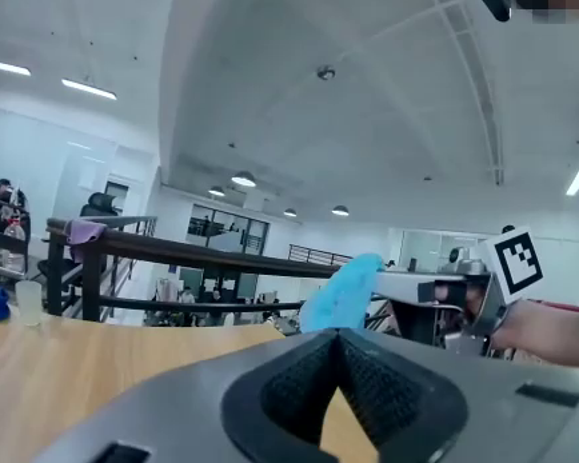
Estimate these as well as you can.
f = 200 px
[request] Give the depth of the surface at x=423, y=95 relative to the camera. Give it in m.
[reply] 2.072 m.
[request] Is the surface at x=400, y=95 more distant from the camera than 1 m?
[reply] Yes.
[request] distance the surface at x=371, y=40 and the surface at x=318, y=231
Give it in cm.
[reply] 534.6 cm.
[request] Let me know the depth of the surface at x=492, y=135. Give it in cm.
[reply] 205.8 cm.
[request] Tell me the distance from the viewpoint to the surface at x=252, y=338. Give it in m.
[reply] 0.673 m.
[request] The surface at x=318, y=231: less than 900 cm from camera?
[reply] Yes.
